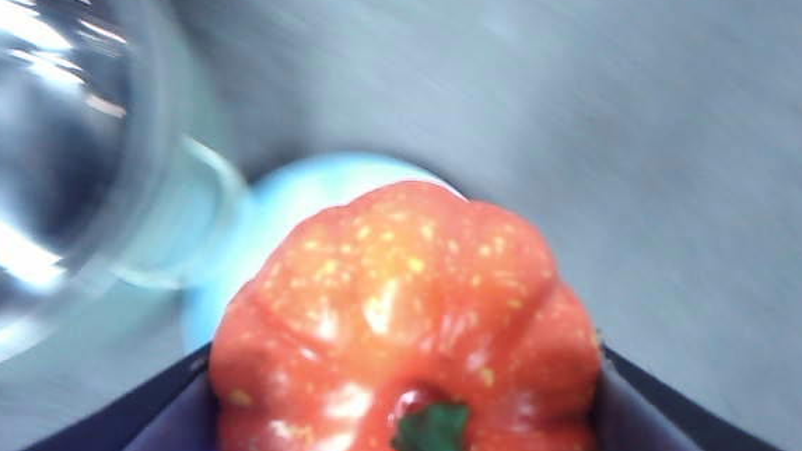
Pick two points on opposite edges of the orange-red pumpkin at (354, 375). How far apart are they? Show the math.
Real size ≈ 6.8 cm
Edge pixels: (210, 375), (596, 375)
Size in the image = 596 - 210 = 386 px
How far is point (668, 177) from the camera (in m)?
0.44
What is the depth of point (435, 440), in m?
0.09
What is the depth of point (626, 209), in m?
0.43
